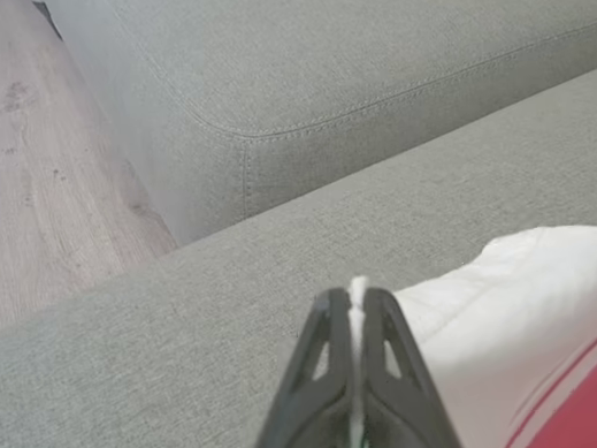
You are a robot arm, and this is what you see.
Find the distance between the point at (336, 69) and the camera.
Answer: around 50.1 cm
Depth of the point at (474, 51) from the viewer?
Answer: around 52.6 cm
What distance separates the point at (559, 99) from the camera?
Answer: around 40.3 cm
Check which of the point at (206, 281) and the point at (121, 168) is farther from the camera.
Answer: the point at (121, 168)
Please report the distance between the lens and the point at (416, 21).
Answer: around 54.4 cm
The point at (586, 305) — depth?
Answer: around 14.6 cm
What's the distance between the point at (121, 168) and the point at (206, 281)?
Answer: around 80.6 cm
